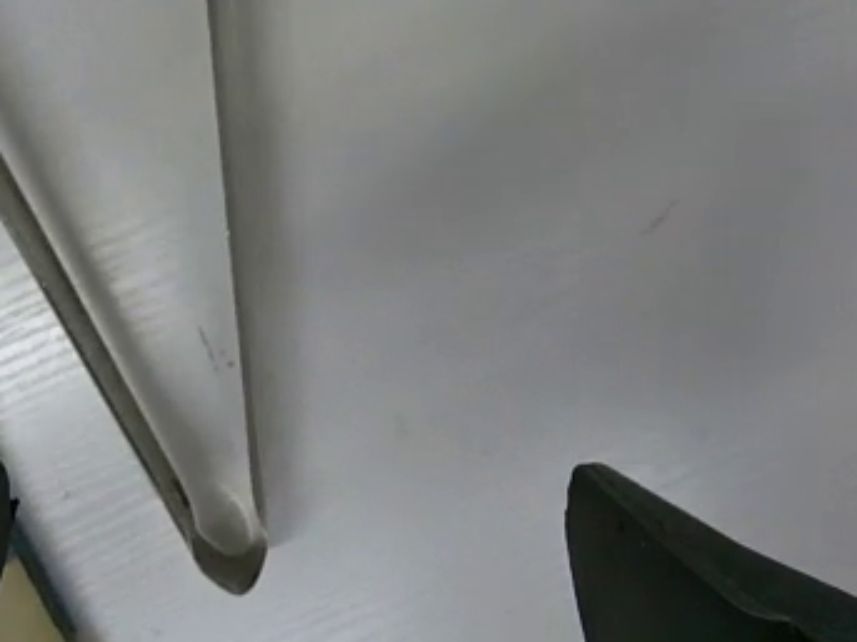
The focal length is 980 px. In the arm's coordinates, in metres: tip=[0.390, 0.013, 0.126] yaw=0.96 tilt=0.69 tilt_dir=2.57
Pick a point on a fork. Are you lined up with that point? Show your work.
Fork: at (226, 540)
Where the gripper would land, going straight down: (318, 355)
Error right in the image ≈ -0.026 m
Error up in the image ≈ -0.052 m
Image right, in the arm's axes = (cos(yaw), sin(yaw)) = (cos(0.96), sin(0.96)) = (0.574, 0.819)
Image up, in the arm's axes = (-sin(yaw), cos(yaw)) = (-0.819, 0.574)
Move = error right × image right + error up × image up = -0.026 × (0.574, 0.819) + (-0.052) × (-0.819, 0.574) = (0.028, -0.051) m
Target = tip + move = (0.390, 0.013) + (0.028, -0.051) = (0.418, -0.038) m
Length of the move = √(0.028² + (-0.051)²) = 0.058 m
Lined up (within 0.02 m)? 0.058 ≥ 0.02, so no
